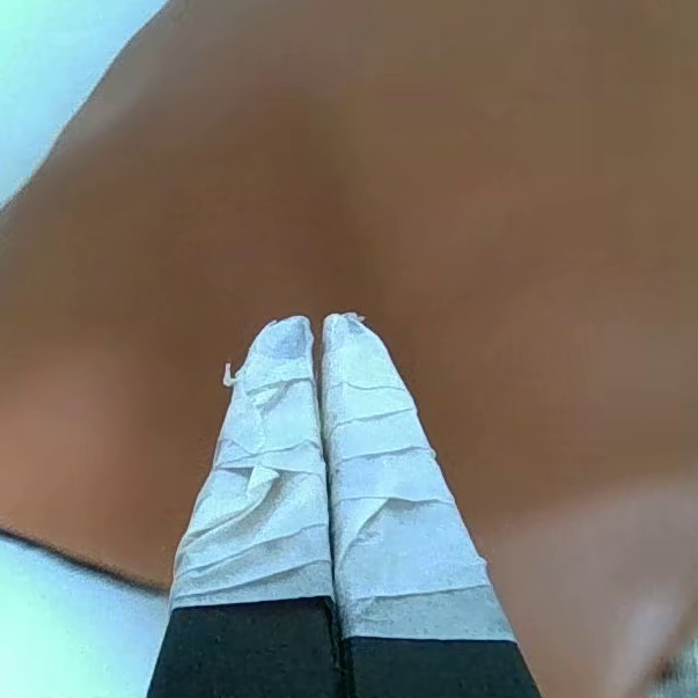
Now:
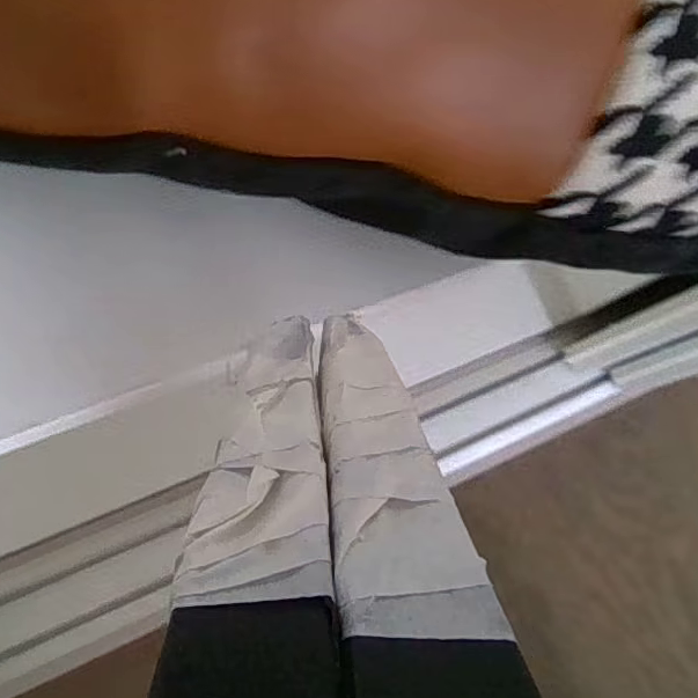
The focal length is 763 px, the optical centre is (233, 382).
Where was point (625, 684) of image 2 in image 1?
out of view
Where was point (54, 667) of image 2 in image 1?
out of view
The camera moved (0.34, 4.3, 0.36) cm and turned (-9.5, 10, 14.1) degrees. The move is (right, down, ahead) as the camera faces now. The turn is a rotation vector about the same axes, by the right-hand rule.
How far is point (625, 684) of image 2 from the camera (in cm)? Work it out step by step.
In image 1: out of view, so can't triangulate
Depth by eye ≈ 81.0 cm
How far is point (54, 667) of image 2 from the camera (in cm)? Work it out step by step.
In image 1: out of view, so can't triangulate
Depth by eye ≈ 64.7 cm
